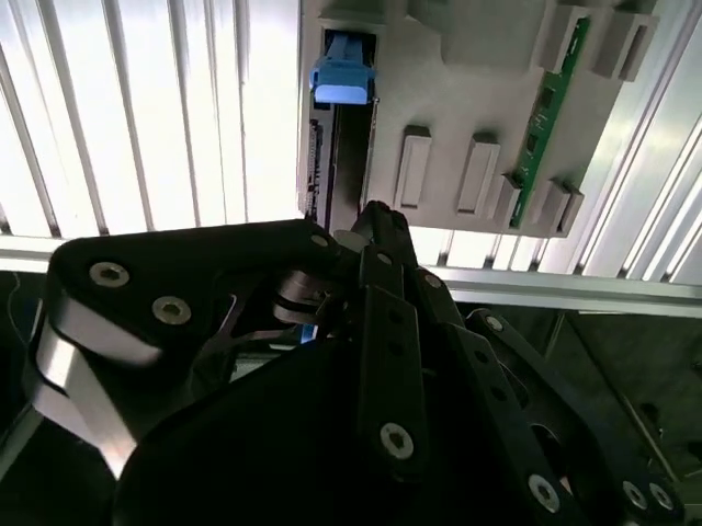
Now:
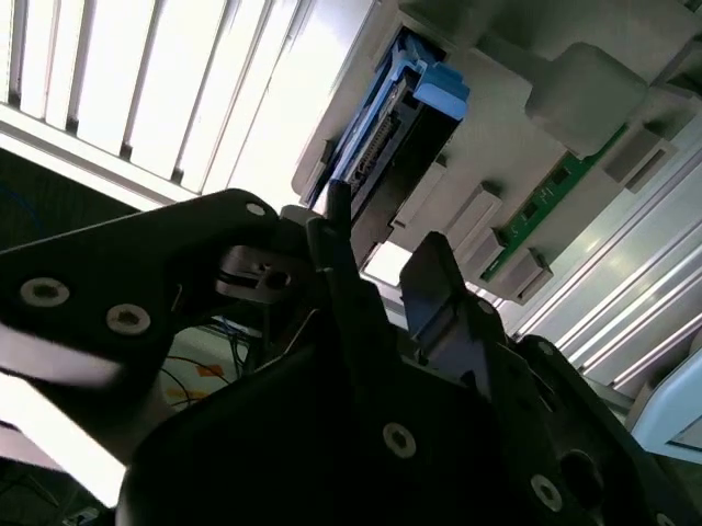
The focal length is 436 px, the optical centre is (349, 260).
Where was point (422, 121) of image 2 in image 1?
[343, 116]
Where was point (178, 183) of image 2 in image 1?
hidden
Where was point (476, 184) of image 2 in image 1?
[469, 139]
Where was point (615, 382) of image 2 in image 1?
out of view
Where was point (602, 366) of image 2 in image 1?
[690, 263]
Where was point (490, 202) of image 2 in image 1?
[488, 151]
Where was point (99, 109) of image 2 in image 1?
[119, 211]
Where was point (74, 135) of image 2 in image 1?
hidden
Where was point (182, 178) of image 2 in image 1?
hidden
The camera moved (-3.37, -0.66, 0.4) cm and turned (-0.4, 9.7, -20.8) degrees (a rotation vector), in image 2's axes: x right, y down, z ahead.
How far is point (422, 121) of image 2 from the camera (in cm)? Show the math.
Same point in image 1: (343, 116)
Lens distortion: small
With the camera's turn undone = (343, 116) rotated by (0.4, -9.7, 20.8) degrees = (323, 106)
Disparity in x = 323 - 422 = -99 px
Pixels from centre = 323 - 349 = -26 px
Depth = (focal length × move right - pixels from centre × move ahead) / disparity = (436 × (-3.37) - (-26) × 0.4) / (-99) = (-1469.32 - (-10.4)) / (-99) = -1458.92 / (-99) = 14.7 cm
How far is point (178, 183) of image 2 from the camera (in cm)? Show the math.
Same point in image 1: hidden, so can't triangulate
Estimated depth ≈ 33.2 cm
